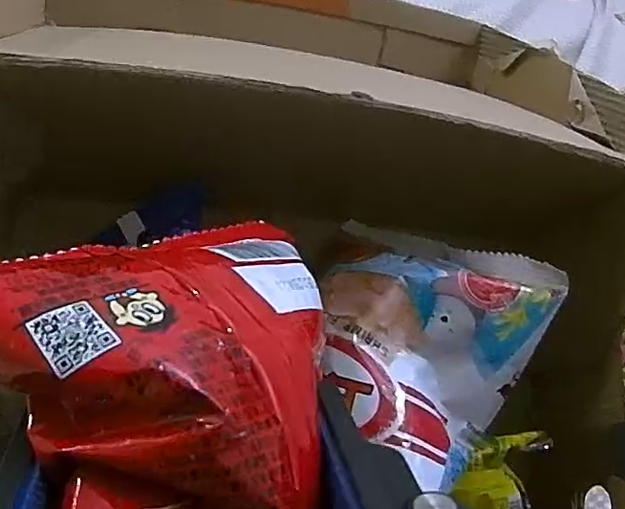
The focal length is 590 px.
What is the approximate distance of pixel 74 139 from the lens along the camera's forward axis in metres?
0.20

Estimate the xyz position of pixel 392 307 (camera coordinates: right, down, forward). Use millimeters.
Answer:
(29, 19, 210)

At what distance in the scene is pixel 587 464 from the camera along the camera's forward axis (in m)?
0.26

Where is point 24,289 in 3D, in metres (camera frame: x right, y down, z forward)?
(-0.046, 0.006, 0.086)

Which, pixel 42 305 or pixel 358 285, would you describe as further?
pixel 358 285

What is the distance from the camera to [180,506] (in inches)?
3.38

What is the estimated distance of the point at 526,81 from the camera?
337mm

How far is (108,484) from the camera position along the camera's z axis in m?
0.08

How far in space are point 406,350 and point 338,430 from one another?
0.361 ft

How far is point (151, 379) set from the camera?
0.09m

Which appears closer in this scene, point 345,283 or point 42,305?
point 42,305

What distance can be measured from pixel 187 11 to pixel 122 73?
180 millimetres

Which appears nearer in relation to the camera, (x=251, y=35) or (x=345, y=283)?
(x=345, y=283)

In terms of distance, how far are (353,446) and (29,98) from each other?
14.4 cm

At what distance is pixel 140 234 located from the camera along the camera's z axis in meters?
0.22

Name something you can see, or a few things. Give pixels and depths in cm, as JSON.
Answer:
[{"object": "red bag", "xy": [174, 445], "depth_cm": 8.4}, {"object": "box", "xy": [394, 129], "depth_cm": 20.6}]

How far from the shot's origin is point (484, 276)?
20.9 centimetres

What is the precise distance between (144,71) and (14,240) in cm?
11.2
